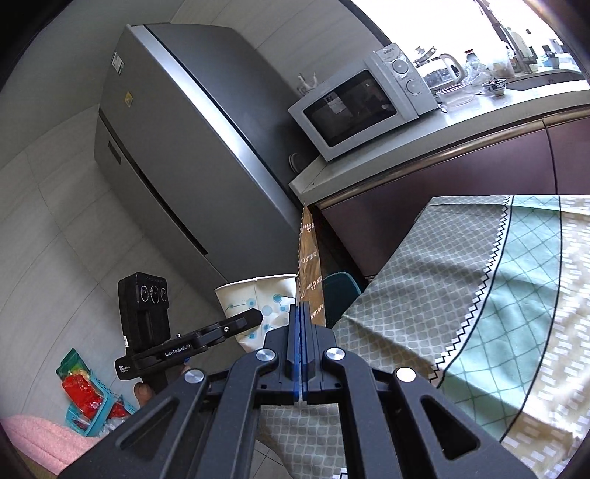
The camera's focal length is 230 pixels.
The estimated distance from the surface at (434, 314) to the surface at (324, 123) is 68 cm.
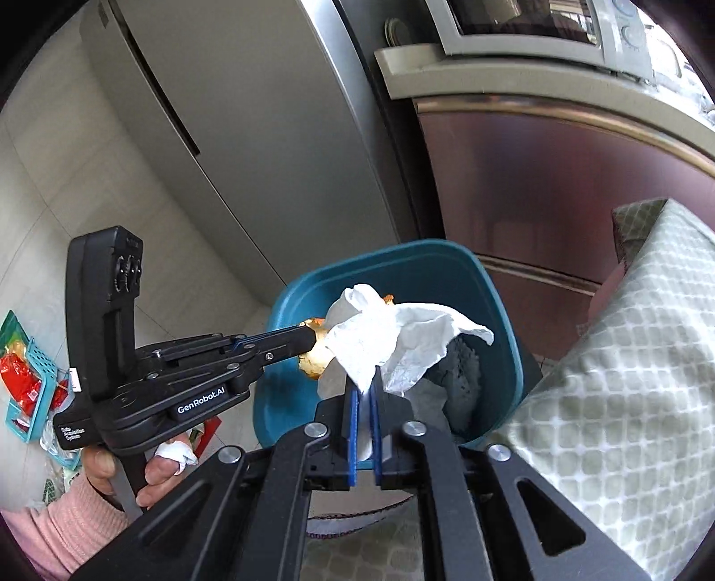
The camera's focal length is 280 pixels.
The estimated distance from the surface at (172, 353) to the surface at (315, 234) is 49 cm.
